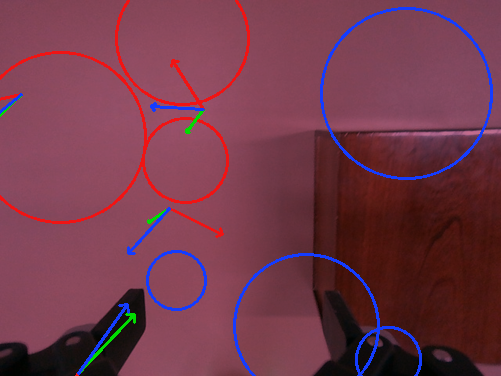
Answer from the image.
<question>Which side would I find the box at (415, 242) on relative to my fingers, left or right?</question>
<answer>right</answer>
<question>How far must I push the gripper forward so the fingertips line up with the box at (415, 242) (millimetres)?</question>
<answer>246</answer>
